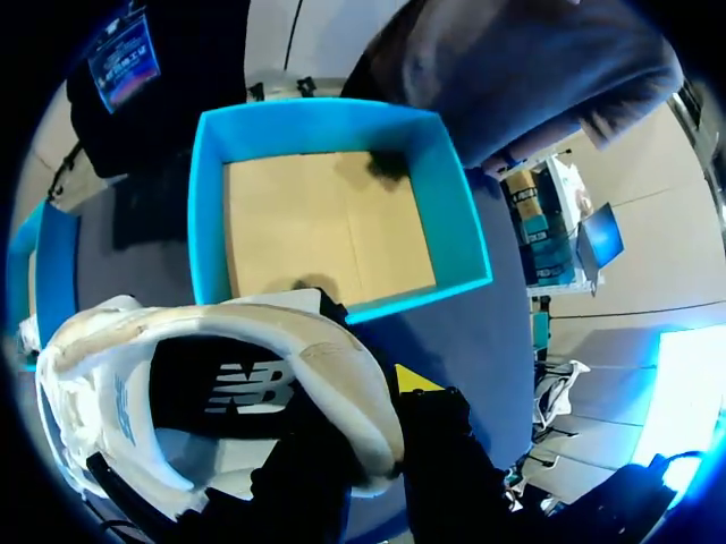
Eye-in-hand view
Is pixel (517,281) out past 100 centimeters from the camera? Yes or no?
No.
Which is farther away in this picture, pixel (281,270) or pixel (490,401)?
Pixel (490,401).
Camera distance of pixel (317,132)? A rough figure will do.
32 centimeters.
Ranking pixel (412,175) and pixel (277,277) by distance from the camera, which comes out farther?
Pixel (412,175).
